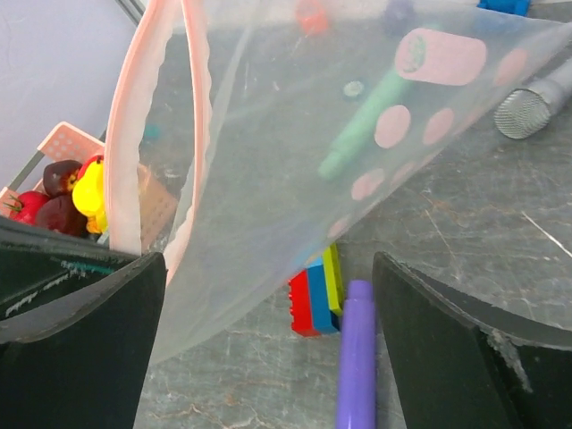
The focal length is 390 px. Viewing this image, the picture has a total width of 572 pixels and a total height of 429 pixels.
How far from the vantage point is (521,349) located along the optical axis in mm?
64

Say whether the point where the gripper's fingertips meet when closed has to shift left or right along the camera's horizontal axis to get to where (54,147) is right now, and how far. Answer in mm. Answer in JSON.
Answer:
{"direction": "left", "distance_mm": 391}

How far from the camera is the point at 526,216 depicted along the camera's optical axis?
0.380 m

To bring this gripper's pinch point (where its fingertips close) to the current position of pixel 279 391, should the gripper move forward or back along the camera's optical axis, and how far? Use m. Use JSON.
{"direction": "forward", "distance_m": 0.241}

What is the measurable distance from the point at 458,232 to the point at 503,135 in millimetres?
125

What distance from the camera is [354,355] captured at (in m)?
0.350

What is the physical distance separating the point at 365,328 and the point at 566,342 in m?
0.304

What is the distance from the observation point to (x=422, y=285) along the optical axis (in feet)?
0.356

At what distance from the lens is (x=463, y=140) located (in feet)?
1.448

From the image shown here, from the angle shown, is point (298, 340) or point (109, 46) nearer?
point (298, 340)

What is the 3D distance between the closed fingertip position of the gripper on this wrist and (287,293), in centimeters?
29.7

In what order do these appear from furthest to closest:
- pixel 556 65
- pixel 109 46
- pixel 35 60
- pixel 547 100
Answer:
pixel 109 46
pixel 35 60
pixel 556 65
pixel 547 100

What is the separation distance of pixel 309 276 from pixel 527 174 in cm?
24.4

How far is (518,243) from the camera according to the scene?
0.371 m

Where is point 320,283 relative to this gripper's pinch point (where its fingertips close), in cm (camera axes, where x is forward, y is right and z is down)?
(24.4, 4.1, 5.3)

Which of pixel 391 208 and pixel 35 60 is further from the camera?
pixel 35 60

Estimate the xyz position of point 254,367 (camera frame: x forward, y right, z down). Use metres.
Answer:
(0.411, -0.034, 0.164)

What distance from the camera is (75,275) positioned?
0.596ft

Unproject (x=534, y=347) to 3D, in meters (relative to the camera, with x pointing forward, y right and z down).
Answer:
(0.063, 0.040, 0.021)

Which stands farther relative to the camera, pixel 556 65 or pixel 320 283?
pixel 556 65

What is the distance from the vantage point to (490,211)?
0.395 m

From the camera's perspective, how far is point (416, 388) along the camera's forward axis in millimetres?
108

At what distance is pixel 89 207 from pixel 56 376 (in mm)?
504

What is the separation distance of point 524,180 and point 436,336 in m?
0.368

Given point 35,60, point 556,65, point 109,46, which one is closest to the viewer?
point 556,65

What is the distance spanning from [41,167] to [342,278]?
1.830 feet

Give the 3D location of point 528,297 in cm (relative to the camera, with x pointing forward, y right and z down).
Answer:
(34.9, 21.6, 7.4)
